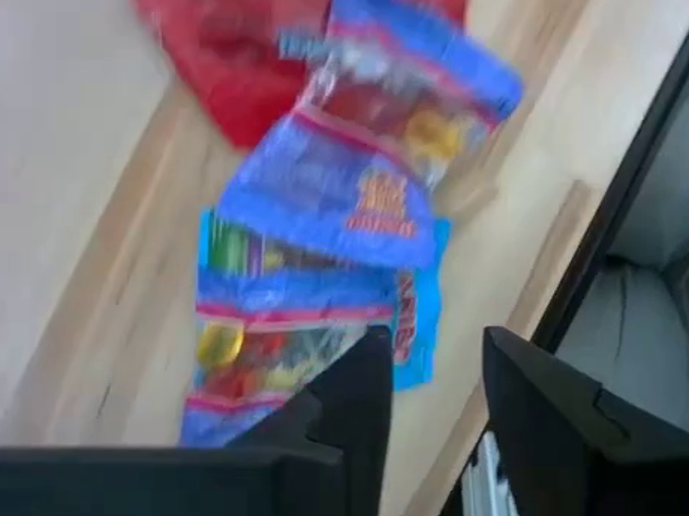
Say which is more distant from the camera: the blue packet located at [294, 319] or the surface at [529, 380].
A. the surface at [529, 380]
B. the blue packet located at [294, 319]
B
Work out how far the surface at [504, 352] is from the camera's viewpoint.
A. 274 mm
B. 88 mm
C. 155 mm
B
Find the depth of the surface at [550, 136].
A. 559 mm
B. 125 mm
C. 206 mm
D. 339 mm
C
In the actual world, the surface at [337, 404] is how far from the blue packet located at [294, 319]?
A. 189 mm
B. 101 mm
C. 54 mm
B
Depth of the surface at [545, 139] from the viewer?
A. 320 mm
B. 205 mm
C. 499 mm
B
How far is the surface at [147, 419] from me, looking through this camera?
A. 88 mm
B. 23 mm
C. 45 mm
D. 173 mm
D
